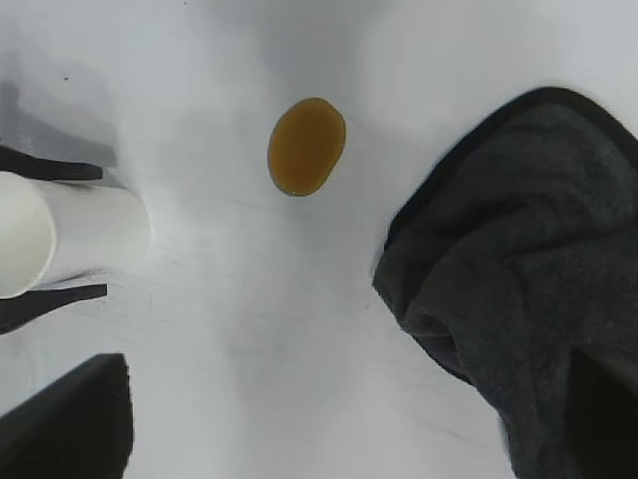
- For this image, determine the depth of the spot at pixel column 74, row 146. I need it in cm.
- 39.5 cm
- At which pixel can you see the stain, and how far away, in cm?
- column 307, row 146, 32.5 cm
- Please identify which of the spot at pixel column 170, row 135 and the rag located at column 557, row 266 is nearest the camera.
- the rag located at column 557, row 266
